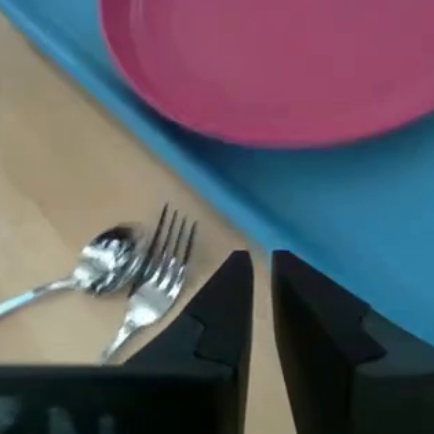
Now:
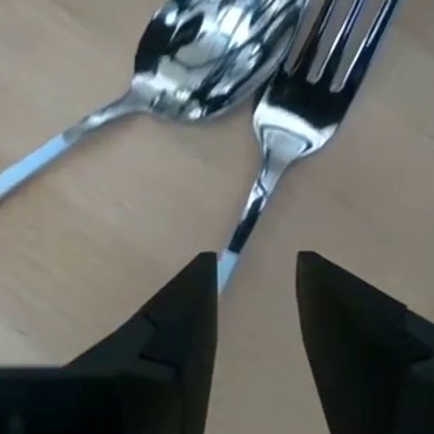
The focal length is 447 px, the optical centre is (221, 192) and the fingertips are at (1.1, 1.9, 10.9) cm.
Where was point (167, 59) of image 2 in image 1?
[86, 265]
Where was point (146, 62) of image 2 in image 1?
[78, 264]
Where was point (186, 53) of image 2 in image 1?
[94, 263]
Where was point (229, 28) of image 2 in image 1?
[110, 258]
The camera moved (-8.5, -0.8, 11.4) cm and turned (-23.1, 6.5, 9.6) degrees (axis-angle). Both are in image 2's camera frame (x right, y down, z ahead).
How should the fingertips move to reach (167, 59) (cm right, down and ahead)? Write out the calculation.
In image 1: (86, 265)
Lens distortion: small
With the camera's turn undone = (86, 265) rotated by (23.1, -6.5, -9.6) degrees = (26, 109)
Parallax in x = 26 - 167 = -141 px
Pixels from centre = 26 - 221 = -195 px
Depth = (focal length · move right - pixels from centre · move ahead) / parallax = (447 · (-8.5) - (-195) · 11.4) / (-141) = (-3799.5 - (-2223)) / (-141) = -1576.5 / (-141) = 11.2 cm
Right of the camera = (x - centre x) · depth / focal length = (167 - 221) · 11.2 / 447 = -1.4 cm
Down from the camera = (y - centre y) · depth / focal length = (59 - 192) · 11.2 / 447 = -3.3 cm
From the fingertips = (right, down, depth) - fingertips = (-1.4, -3.3, 11.2) - (1.1, 1.9, 10.9) = (-2.5, -5.2, 0.3) cm
Between the fingers? no
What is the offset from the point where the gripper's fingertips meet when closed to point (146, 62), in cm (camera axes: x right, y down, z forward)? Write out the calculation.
In image 1: (78, 264)
Lens distortion: small
With the camera's turn undone = (78, 264) rotated by (23.1, -6.5, -9.6) degrees = (18, 110)
Parallax in x = 18 - 146 = -128 px
Pixels from centre = 18 - 221 = -203 px
Depth = (focal length · move right - pixels from centre · move ahead) / parallax = (447 · (-8.5) - (-203) · 11.4) / (-128) = (-3799.5 - (-2314.2)) / (-128) = -1485.3 / (-128) = 11.6 cm
Right of the camera = (x - centre x) · depth / focal length = (146 - 221) · 11.6 / 447 = -1.9 cm
Down from the camera = (y - centre y) · depth / focal length = (62 - 192) · 11.6 / 447 = -3.4 cm
From the fingertips = (right, down, depth) - fingertips = (-1.9, -3.4, 11.6) - (1.1, 1.9, 10.9) = (-3.0, -5.3, 0.7) cm
Between the fingers? no
